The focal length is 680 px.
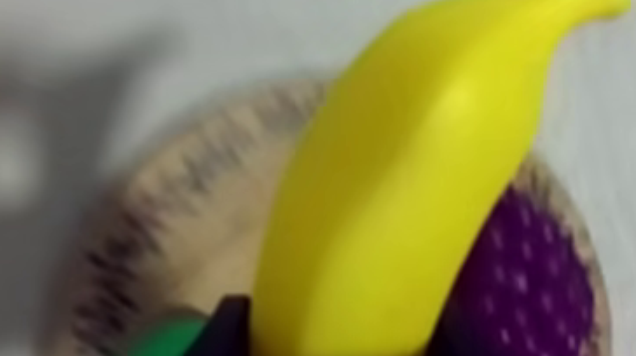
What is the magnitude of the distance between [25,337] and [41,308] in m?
0.017

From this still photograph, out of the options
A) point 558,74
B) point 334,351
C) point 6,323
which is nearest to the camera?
point 334,351

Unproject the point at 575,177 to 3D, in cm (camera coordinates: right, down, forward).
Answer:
(16.2, -0.1, 40.6)

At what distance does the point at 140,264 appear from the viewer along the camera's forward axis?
0.311m

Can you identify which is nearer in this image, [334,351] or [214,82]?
[334,351]

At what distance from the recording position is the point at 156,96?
32.8 centimetres

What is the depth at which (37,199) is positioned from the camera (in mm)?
307

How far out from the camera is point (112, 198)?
311 millimetres

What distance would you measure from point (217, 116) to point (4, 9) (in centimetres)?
12.3

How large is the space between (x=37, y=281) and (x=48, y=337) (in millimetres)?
27

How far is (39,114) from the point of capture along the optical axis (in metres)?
0.309

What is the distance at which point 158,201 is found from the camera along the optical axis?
314mm

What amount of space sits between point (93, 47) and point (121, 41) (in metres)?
0.015

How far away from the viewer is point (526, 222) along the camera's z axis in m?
0.336

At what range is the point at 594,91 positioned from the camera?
1.379 ft

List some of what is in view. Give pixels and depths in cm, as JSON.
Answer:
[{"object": "banana", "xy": [418, 187], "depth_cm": 9.7}]

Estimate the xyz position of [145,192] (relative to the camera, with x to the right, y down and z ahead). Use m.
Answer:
(-0.081, 0.007, 0.312)

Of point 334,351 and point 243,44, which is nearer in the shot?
point 334,351
